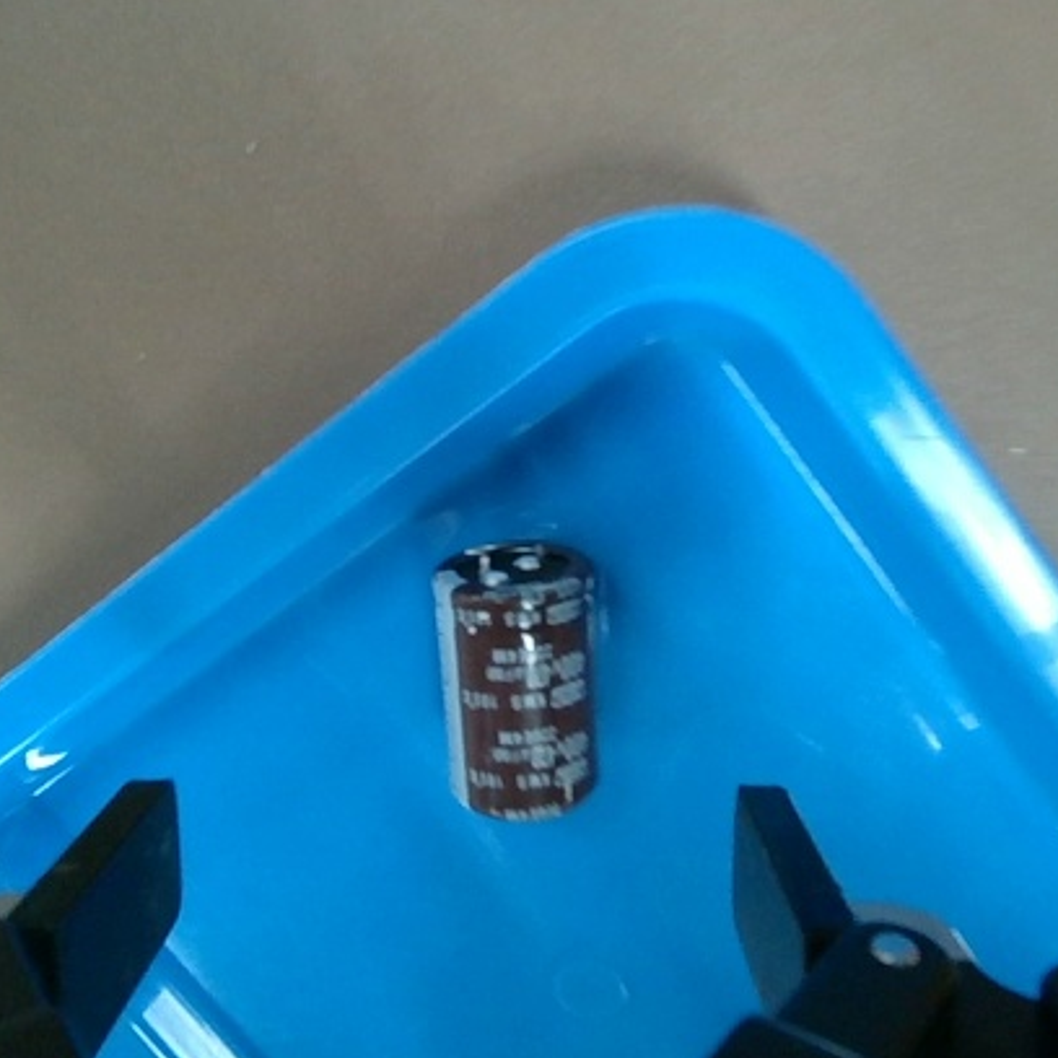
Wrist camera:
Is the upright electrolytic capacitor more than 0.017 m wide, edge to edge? yep
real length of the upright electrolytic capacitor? close to 0.052 m
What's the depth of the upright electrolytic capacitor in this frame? 0.179 m or so.
